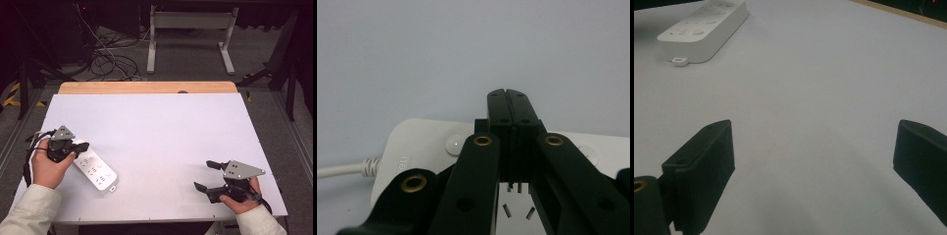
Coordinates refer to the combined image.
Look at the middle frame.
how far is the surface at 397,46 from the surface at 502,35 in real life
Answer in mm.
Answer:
It comes to 113 mm.
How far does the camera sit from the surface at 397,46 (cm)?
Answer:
Maybe 23.3 cm.
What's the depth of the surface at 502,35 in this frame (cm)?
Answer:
It's roughly 23.1 cm from the lens.
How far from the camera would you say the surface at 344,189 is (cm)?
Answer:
About 16.5 cm from the camera.
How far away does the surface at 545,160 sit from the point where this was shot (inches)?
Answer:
The depth is 2.7 in.
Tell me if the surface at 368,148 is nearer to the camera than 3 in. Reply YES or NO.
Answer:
NO
